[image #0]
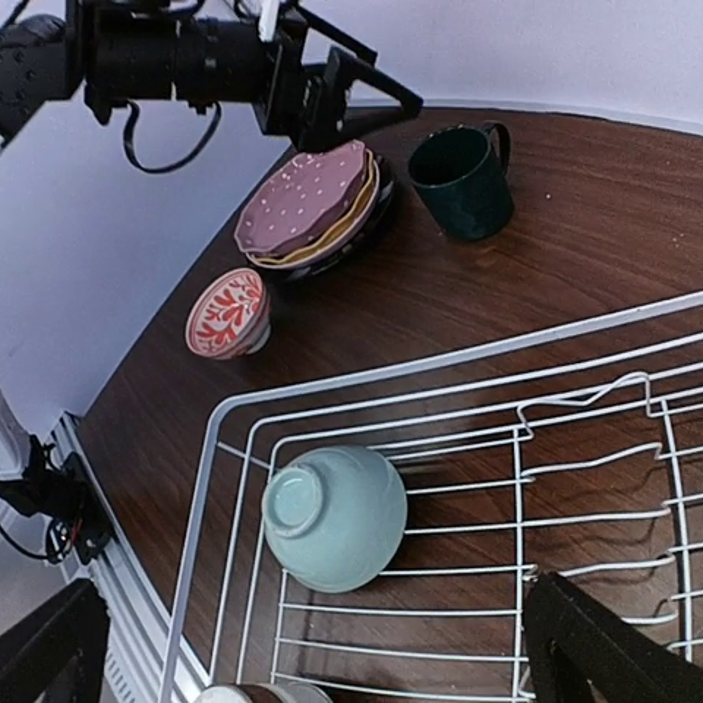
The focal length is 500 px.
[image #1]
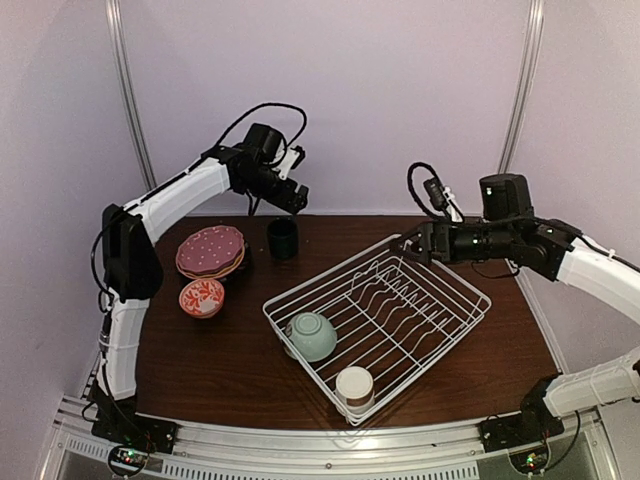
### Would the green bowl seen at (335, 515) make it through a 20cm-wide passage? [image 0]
yes

